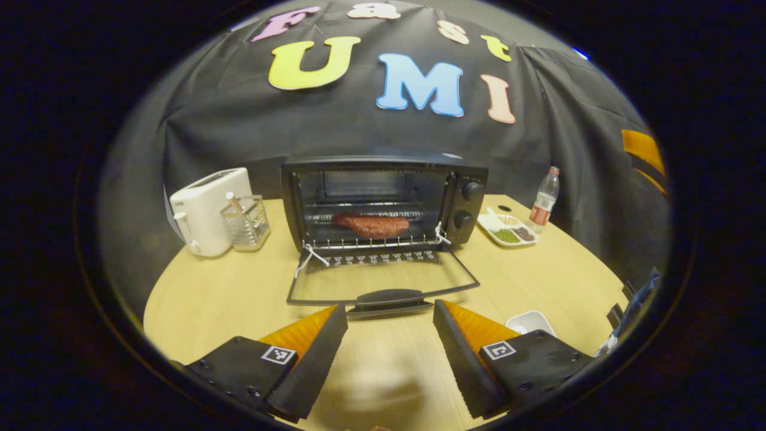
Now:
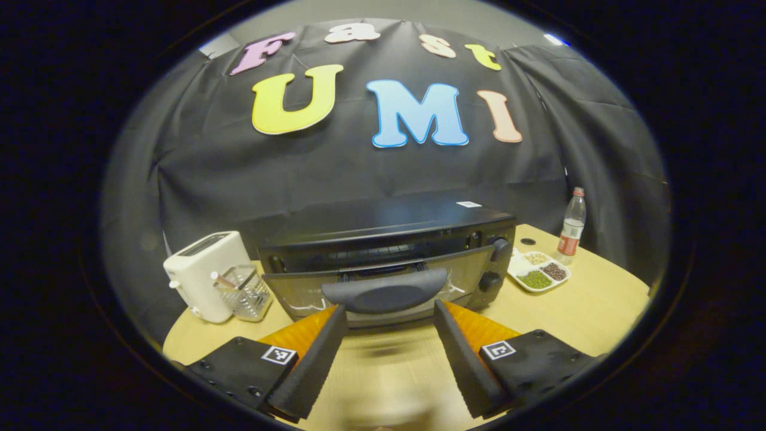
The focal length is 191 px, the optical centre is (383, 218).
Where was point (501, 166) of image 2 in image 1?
[490, 141]
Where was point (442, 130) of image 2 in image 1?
[441, 101]
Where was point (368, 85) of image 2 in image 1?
[381, 56]
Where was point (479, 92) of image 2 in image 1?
[482, 76]
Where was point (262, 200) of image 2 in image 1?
[268, 146]
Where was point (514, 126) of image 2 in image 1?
[510, 109]
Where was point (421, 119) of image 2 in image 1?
[423, 89]
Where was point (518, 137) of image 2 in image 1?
[511, 119]
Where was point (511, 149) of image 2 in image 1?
[502, 128]
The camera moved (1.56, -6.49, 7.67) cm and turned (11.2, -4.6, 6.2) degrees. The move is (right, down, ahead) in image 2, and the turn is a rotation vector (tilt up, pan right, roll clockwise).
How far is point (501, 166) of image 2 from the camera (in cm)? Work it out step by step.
Match in image 1: (490, 141)
Lens distortion: too large to triangulate
Depth ~ 63.3 cm
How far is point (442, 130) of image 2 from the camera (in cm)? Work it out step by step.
Match in image 1: (441, 101)
Lens distortion: too large to triangulate
Depth ~ 58.9 cm
